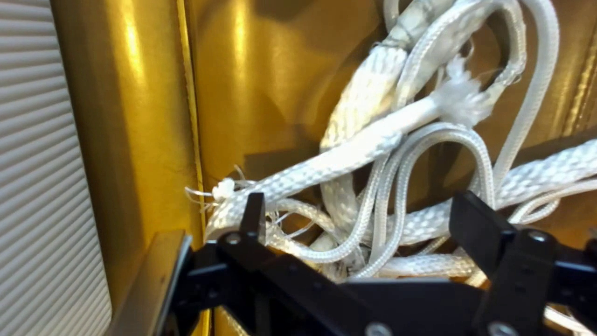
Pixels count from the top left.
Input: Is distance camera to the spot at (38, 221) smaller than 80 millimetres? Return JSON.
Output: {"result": false}
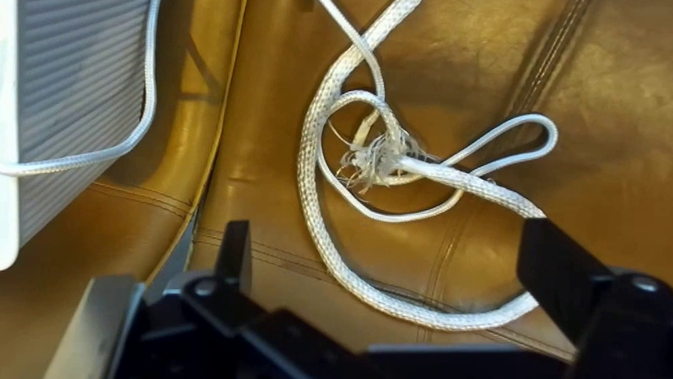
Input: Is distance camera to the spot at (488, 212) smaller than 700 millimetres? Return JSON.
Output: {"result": true}
